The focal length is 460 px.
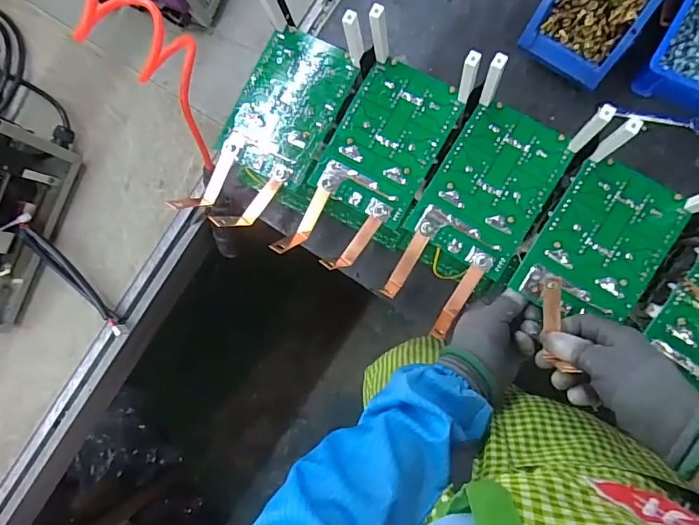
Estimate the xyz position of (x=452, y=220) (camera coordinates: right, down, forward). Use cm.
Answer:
(10.8, -4.4, 48.3)

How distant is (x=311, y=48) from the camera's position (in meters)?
0.525

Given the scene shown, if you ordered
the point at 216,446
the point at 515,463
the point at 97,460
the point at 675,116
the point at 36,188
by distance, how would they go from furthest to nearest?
the point at 216,446 → the point at 97,460 → the point at 36,188 → the point at 675,116 → the point at 515,463

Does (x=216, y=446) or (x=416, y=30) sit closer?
(x=416, y=30)

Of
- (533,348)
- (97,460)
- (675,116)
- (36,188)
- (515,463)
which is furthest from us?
(97,460)

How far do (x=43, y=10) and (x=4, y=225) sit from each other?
361mm

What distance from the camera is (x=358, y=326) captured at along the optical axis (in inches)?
52.85

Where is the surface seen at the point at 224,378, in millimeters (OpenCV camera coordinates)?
(-372, 347, 1373)

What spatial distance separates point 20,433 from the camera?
27.05 inches

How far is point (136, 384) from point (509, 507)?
1312 millimetres

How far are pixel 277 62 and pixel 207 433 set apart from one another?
1175 mm

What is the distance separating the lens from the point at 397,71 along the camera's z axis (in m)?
0.501

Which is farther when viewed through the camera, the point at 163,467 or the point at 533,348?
the point at 163,467

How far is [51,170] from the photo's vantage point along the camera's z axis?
685mm

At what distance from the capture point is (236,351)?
1349mm

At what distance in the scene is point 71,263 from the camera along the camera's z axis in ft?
2.244

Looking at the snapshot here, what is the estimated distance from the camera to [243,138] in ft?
1.709

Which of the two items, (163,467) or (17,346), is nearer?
(17,346)

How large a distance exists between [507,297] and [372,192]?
17.8 centimetres

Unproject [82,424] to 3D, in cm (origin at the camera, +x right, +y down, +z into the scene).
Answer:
(-41.0, 24.9, 70.5)

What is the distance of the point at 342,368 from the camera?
1.353 m

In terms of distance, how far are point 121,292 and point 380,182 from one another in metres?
0.434

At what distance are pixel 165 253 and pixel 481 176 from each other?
461 millimetres
